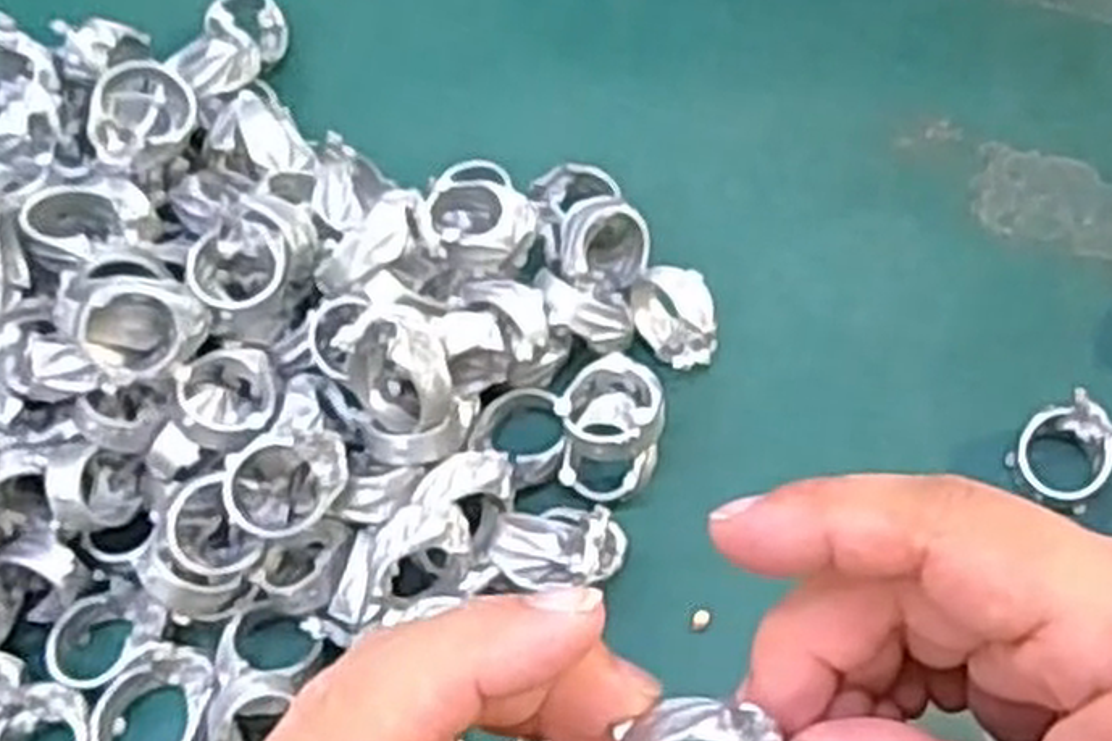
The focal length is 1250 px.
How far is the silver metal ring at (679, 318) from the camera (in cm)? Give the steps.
Edge pixels: (674, 265), (675, 370)
Physical size ≈ 2.9 cm
Apparent size = √((675 − 674)² + (370 − 265)²) = 105 px
Distance from the camera = focal length × physical size ÷ apparent size = 1250 × 2.9 ÷ 105 = 34.5 cm
